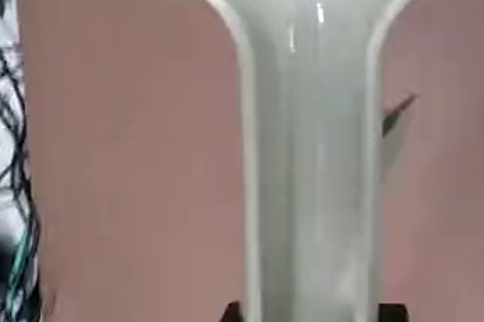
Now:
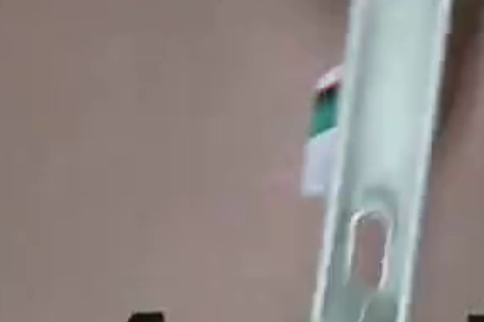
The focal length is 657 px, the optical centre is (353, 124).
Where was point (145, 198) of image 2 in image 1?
[408, 194]
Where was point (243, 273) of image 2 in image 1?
[457, 238]
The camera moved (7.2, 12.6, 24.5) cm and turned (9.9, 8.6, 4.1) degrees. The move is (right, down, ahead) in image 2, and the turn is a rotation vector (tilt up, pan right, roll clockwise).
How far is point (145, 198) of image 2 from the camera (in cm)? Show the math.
Same point in image 1: (408, 194)
Lens distortion: small
Without the rotation = (408, 194) rotated by (-9.9, -8.6, -4.1) degrees = (318, 311)
Parallax in x = 318 − 145 = 173 px
Pixels from centre = 318 − 353 = -35 px
Depth = (focal length × move right − pixels from centre × move ahead) / parallax = (657 × 7.2 − (-35) × 24.5) / 173 = (4730.4 − (-857.5)) / 173 = 5587.9 / 173 = 32.3 cm
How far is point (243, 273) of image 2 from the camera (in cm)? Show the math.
Same point in image 1: (457, 238)
Lens distortion: small
Without the rotation = (457, 238) rotated by (-9.9, -8.6, -4.1) degrees = (372, 353)
Parallax in x = 372 − 243 = 129 px
Pixels from centre = 372 − 353 = 19 px
Depth = (focal length × move right − pixels from centre × move ahead) / parallax = (657 × 7.2 − 19 × 24.5) / 129 = (4730.4 − 465.5) / 129 = 4264.9 / 129 = 33.1 cm
